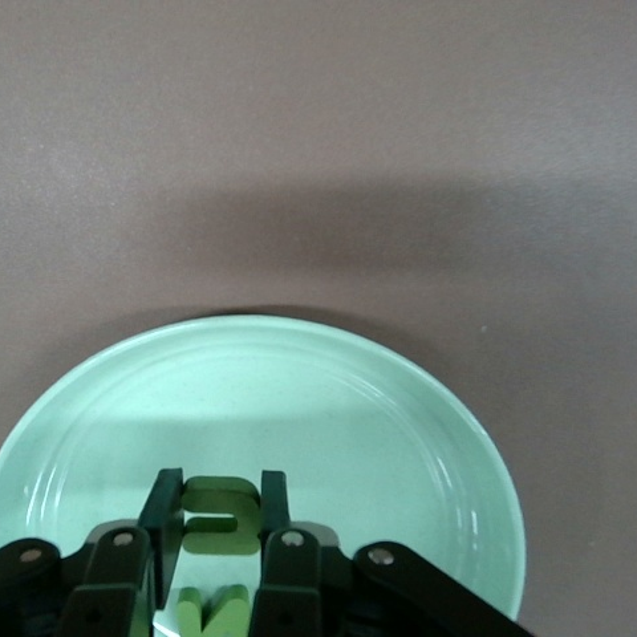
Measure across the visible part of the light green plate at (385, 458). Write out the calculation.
True size: about 17.0 cm
Edge pixels: (17, 424), (509, 479)
Size in the image = sqrt((509 - 17)^2 + (479 - 424)^2) = 495 px
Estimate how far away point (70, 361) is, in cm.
19.7
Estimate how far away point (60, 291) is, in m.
0.191
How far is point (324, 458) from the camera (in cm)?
20.0
